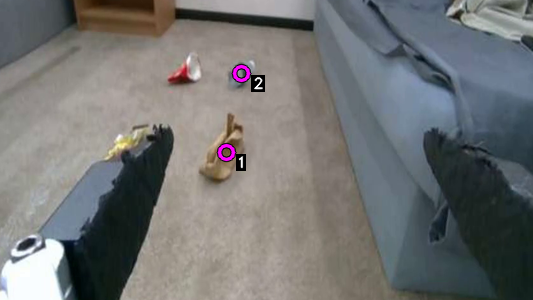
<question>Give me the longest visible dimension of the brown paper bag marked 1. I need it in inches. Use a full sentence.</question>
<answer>The true length of the brown paper bag marked 1, not its pixel size, is 5.9 inches.</answer>
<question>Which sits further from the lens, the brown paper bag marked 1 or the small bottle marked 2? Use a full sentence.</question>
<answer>Of the small bottle marked 2 and the brown paper bag marked 1, the more distant from the viewpoint is the small bottle.</answer>
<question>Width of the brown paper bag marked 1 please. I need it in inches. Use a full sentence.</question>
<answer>To fit around the brown paper bag marked 1, the fingers should spread 2.9 inches.</answer>
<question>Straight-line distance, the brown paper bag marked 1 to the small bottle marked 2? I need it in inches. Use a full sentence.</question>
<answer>The brown paper bag marked 1 and the small bottle marked 2 sit about 16.5 inches from each other.</answer>
